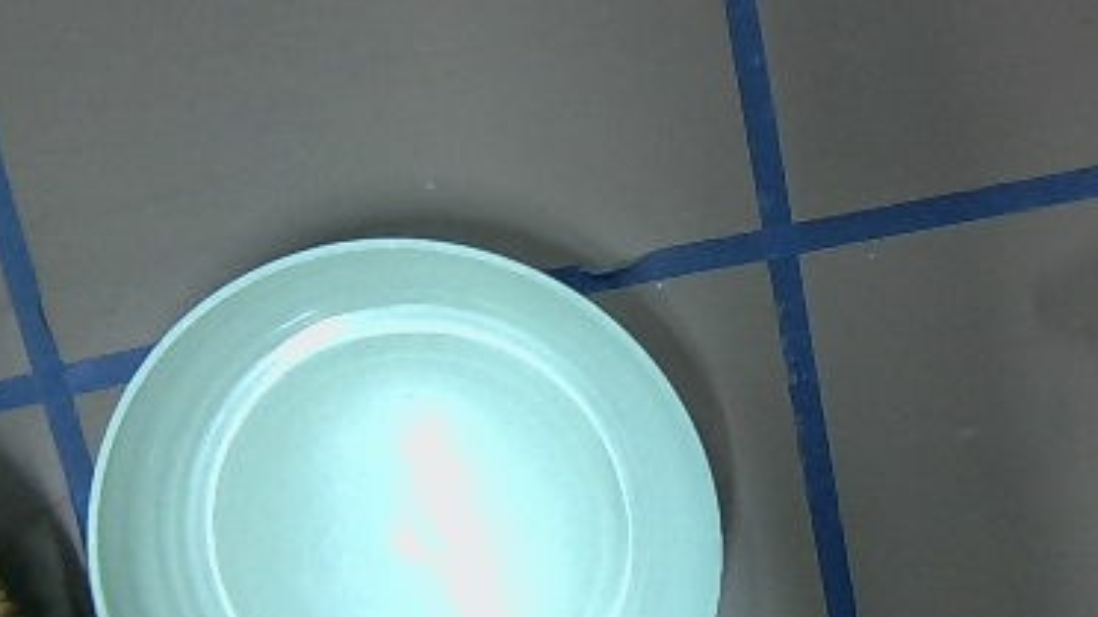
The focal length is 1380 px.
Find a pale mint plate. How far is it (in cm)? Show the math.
Position in the image: (405, 491)
Opposite edges: (95, 474), (713, 616)
Size in pixels = sqrt((713 - 95)^2 + (616 - 474)^2) = 634 px
True size: about 19.6 cm
Depth = focal length * true size / size in pixels = 1380 * 19.6 / 634 = 42.7 cm
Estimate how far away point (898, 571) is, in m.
0.463
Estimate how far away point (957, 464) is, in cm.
45.6
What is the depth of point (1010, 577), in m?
0.465
